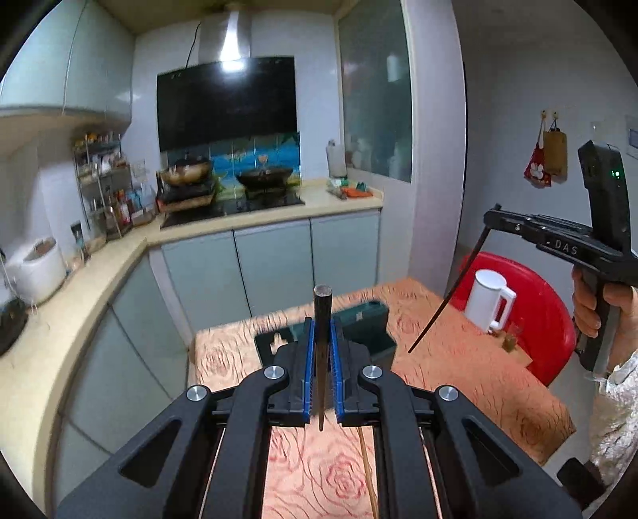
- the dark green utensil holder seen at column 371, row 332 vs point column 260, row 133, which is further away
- point column 260, row 133
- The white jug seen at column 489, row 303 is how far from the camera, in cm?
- about 73.3 centimeters
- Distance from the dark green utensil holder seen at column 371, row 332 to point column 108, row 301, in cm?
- about 78.8 centimeters
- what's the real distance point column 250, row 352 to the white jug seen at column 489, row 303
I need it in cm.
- about 80.8 centimeters
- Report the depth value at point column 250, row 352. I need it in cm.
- about 50.8 centimeters
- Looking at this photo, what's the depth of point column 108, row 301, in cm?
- about 57.0 centimeters
